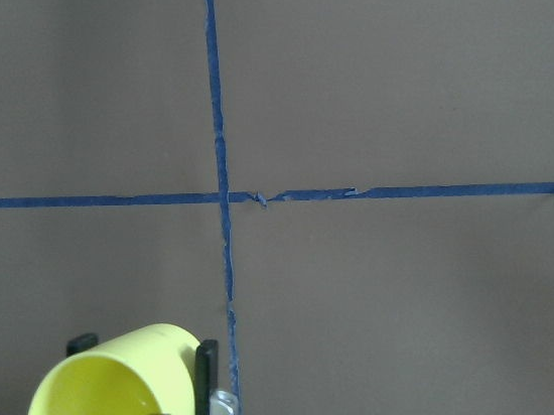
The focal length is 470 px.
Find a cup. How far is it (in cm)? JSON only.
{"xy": [116, 375], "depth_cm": 26.4}
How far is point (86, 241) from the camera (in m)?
0.47
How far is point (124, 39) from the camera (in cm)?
44.2
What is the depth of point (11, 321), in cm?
49.4
